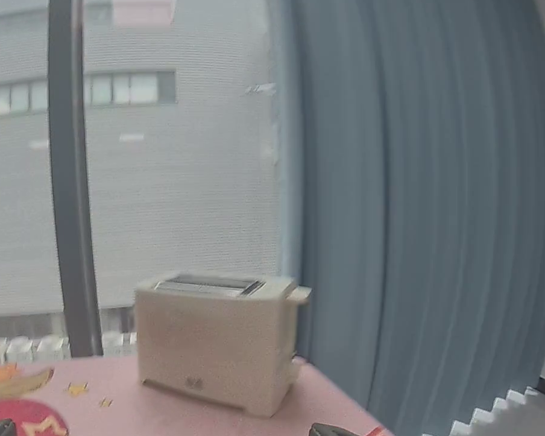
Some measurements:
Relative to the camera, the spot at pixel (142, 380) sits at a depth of 16.2 in.
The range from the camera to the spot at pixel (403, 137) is 35.2 in.
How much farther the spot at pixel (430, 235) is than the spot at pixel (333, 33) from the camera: 8.6 in.
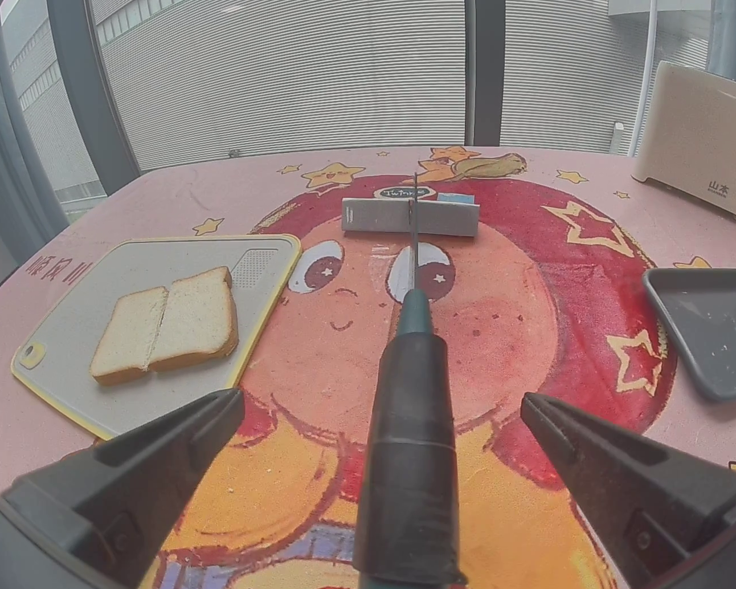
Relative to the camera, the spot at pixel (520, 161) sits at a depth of 13.7 in.
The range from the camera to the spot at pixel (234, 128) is 35.2 in.
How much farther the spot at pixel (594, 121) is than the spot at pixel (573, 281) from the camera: 16.6 in.
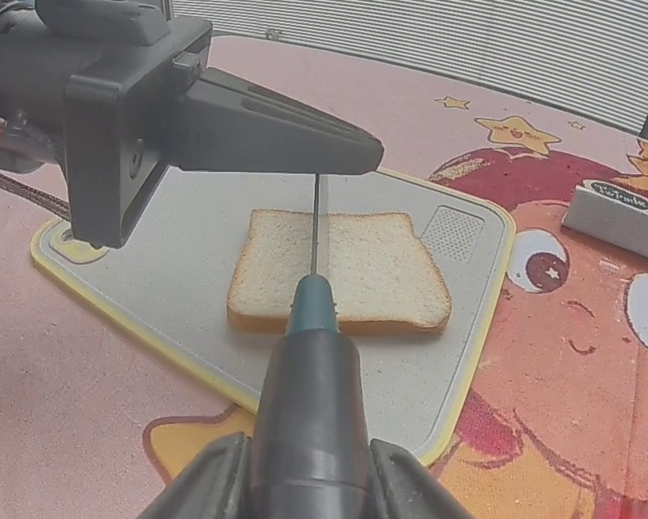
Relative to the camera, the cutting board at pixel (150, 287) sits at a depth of 8.2 in.
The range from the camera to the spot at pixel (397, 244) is 8.8 in.
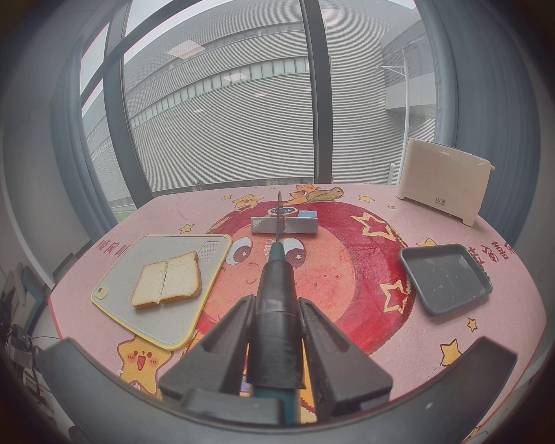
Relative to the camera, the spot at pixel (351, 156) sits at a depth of 28.9 in.
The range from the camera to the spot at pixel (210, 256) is 8.9 in.
